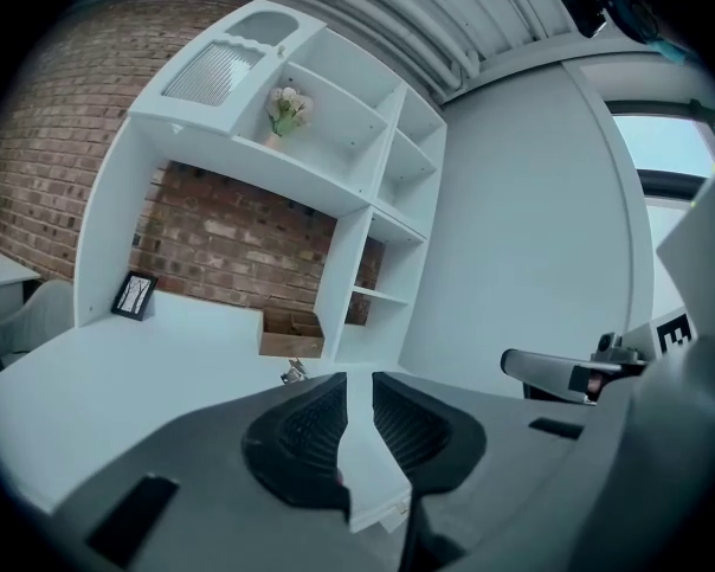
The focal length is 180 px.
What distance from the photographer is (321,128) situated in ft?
1.833

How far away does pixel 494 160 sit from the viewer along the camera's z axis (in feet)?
2.414

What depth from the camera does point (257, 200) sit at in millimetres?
594

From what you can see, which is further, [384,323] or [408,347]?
[408,347]

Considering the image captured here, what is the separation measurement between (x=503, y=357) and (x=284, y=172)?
568mm

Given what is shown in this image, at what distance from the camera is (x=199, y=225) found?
1.637ft

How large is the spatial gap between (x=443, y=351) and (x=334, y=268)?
0.666 metres

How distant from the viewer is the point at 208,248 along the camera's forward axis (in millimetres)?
531

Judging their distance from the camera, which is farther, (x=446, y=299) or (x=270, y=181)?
(x=446, y=299)

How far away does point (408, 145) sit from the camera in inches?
22.22

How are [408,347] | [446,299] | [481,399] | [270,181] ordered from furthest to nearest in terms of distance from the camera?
[408,347] → [446,299] → [270,181] → [481,399]

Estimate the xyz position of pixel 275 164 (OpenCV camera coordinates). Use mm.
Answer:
(-208, -307, 376)

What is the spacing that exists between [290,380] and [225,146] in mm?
584

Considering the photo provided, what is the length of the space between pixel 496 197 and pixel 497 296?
51.5 centimetres

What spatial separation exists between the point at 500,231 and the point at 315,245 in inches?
33.90

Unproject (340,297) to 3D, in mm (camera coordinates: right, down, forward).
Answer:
(-52, 36, 533)

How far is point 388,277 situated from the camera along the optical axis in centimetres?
77.0

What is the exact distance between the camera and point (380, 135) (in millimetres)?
521

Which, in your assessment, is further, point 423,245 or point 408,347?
point 408,347

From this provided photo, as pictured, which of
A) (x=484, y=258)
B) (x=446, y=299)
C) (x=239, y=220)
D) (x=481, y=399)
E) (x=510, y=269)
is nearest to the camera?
(x=481, y=399)

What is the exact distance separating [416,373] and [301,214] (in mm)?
969

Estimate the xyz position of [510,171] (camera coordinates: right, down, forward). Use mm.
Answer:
(799, -603, 661)

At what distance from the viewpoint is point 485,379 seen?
62.0 centimetres
